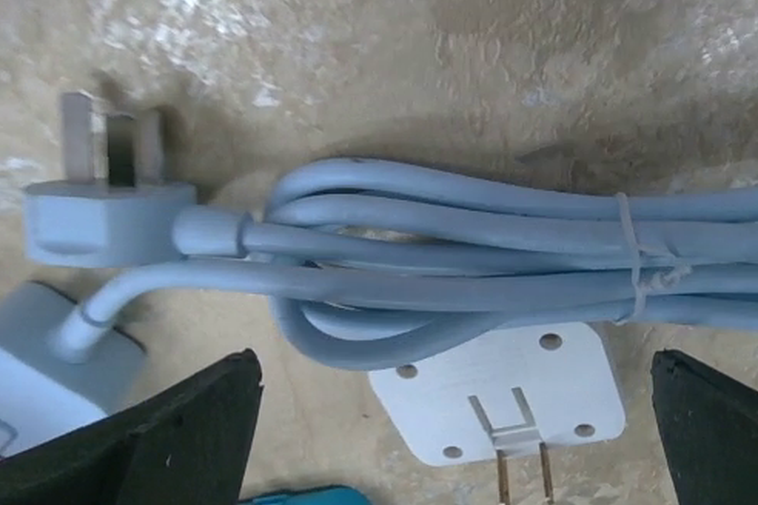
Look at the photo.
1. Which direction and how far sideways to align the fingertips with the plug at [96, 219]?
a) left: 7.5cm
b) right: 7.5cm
a
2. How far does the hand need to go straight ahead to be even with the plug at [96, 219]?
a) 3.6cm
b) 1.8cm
b
